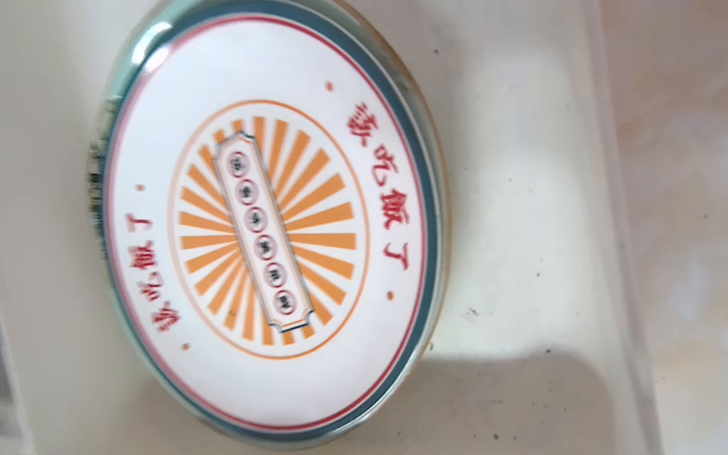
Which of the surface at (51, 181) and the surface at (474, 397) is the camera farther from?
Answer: That would be the surface at (51, 181).
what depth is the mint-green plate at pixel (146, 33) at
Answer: It's 8.1 inches away.
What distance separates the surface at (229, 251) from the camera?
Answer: The depth is 8.2 inches.
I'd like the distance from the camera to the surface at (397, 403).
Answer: About 7.9 inches from the camera.
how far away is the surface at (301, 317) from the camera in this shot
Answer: Roughly 7.7 inches from the viewpoint.
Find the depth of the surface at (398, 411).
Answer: 8.0 inches, roughly.
